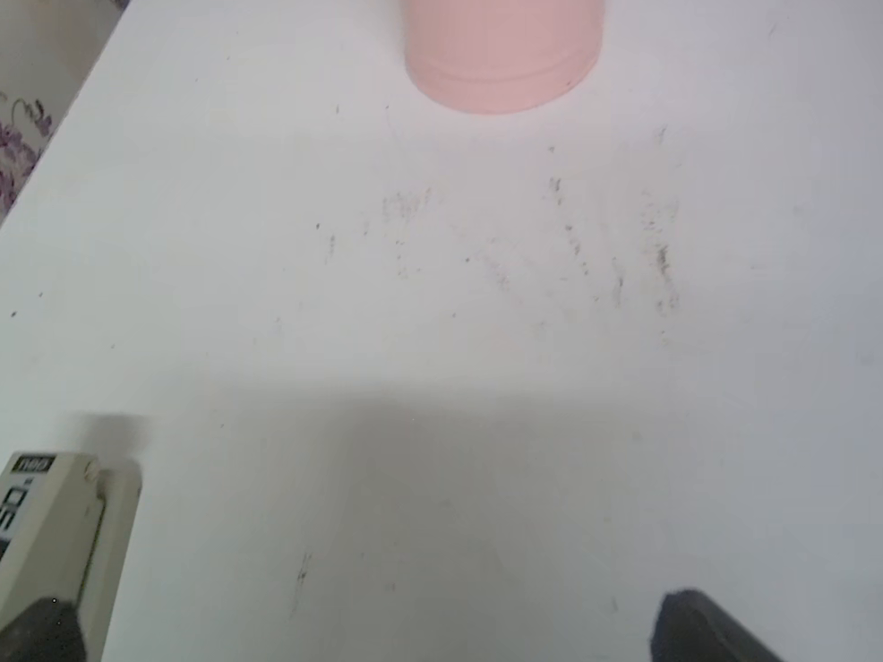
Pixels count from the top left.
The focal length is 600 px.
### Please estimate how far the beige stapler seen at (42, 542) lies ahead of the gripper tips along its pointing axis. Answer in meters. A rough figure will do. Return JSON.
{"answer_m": 0.06}

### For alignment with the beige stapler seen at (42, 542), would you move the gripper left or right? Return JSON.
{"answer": "left"}

